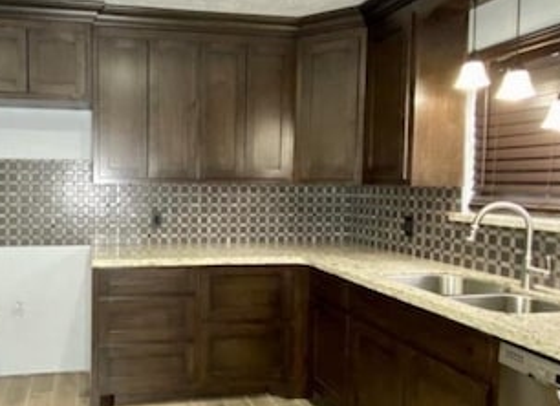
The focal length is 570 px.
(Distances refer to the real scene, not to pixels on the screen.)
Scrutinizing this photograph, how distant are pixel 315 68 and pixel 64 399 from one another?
8.23 feet

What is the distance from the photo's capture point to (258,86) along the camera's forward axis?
11.8 ft

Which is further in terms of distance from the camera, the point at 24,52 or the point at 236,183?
the point at 236,183

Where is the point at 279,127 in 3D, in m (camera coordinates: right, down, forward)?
(-0.03, -0.48, 3.67)

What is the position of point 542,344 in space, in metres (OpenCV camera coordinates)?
(0.79, 0.44, 1.97)

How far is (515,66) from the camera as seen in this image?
121 inches

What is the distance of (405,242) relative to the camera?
366 cm

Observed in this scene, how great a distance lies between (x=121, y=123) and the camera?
129 inches

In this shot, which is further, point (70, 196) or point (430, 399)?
point (70, 196)

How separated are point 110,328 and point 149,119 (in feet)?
4.13

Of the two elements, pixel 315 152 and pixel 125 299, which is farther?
pixel 315 152

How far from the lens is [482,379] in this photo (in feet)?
7.23

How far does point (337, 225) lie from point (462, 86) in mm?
1625

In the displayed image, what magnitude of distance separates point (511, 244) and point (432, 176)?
1.70 ft

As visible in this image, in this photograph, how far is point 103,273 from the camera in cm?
301

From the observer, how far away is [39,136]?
11.1 ft

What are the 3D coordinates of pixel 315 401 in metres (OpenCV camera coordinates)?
(0.18, 1.14, 3.37)

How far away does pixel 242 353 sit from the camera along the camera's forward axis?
3.30 metres

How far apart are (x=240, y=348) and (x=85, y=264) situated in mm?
1145

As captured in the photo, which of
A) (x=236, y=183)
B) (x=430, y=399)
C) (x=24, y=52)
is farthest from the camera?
(x=236, y=183)

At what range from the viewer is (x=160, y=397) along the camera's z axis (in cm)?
316

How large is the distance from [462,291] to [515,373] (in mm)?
956

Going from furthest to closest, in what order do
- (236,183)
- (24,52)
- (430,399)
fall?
(236,183) > (24,52) > (430,399)
